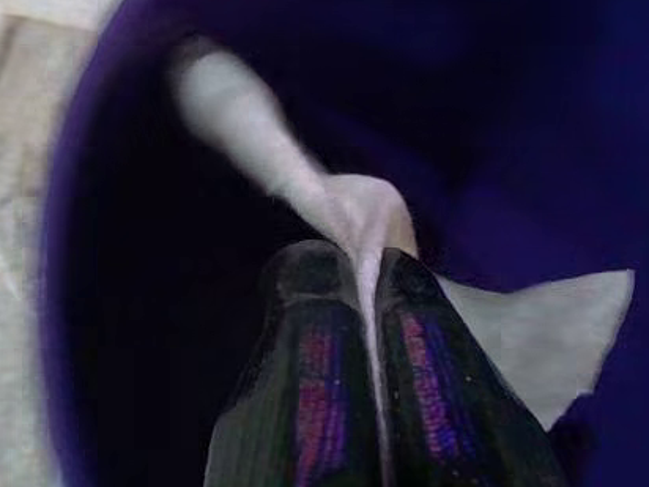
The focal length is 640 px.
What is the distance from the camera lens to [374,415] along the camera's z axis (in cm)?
6.6

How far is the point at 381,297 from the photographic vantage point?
80 mm

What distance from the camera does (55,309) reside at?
130 millimetres

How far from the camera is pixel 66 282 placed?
130 millimetres

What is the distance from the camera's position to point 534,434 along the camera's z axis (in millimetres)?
66

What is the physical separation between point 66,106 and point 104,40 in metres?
0.020

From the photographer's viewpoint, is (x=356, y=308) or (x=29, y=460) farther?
(x=29, y=460)

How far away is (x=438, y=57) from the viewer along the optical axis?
0.268 meters

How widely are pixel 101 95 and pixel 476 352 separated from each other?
11.1cm

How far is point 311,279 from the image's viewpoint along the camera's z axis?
0.264 ft

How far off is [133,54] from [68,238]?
0.051m

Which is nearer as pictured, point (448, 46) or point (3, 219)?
point (448, 46)

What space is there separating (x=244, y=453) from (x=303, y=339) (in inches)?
0.53

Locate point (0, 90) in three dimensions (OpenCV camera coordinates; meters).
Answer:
(-0.376, -0.178, 0.727)

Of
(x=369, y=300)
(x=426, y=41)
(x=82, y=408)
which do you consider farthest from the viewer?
(x=426, y=41)

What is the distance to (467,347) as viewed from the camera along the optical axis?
72mm

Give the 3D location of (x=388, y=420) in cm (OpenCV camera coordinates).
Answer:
(0.6, 1.8, 6.6)

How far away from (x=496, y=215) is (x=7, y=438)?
52.6cm

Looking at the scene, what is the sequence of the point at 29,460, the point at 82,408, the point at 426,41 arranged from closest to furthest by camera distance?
the point at 82,408
the point at 426,41
the point at 29,460

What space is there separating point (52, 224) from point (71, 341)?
0.024 m

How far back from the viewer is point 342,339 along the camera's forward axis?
0.070 metres

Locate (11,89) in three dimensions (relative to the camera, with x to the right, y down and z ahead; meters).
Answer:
(-0.365, -0.180, 0.732)

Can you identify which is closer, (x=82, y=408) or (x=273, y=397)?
(x=273, y=397)
